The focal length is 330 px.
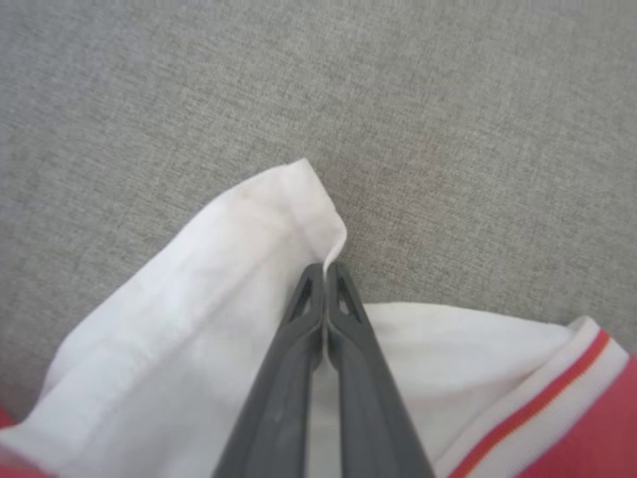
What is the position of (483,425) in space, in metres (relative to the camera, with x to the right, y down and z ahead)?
(0.048, 0.054, 0.087)

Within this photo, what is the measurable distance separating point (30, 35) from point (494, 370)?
0.187 meters

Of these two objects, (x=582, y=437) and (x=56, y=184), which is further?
(x=56, y=184)

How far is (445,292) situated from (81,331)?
0.107m

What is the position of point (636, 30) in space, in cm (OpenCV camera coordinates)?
(11.4, -7.6, 11.0)

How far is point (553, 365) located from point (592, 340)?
1.4 cm

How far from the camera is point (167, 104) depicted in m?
0.109

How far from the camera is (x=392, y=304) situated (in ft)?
0.308

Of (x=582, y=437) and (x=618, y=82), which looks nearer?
(x=582, y=437)

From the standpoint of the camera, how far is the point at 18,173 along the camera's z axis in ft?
0.353

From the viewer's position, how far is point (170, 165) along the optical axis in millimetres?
105

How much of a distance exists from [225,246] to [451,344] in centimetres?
7.2

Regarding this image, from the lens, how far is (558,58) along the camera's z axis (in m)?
0.108

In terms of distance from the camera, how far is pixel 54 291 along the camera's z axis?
10.1 cm

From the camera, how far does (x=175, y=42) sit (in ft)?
0.372

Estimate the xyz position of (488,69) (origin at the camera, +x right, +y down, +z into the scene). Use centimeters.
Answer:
(5.6, -5.6, 10.8)

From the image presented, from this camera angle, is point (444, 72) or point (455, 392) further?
point (444, 72)

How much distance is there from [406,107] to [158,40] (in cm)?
8.5

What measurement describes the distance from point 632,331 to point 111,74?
0.185 meters

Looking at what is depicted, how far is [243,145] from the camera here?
105 millimetres

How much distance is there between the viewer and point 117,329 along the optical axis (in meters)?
0.093
